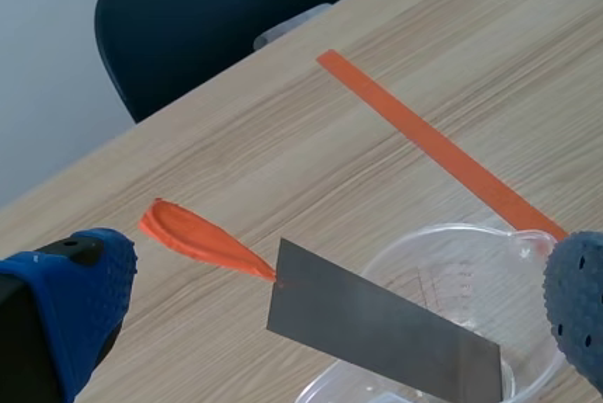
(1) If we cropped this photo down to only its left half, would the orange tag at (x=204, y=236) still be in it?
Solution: yes
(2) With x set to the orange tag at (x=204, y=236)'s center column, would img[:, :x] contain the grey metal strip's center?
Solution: no
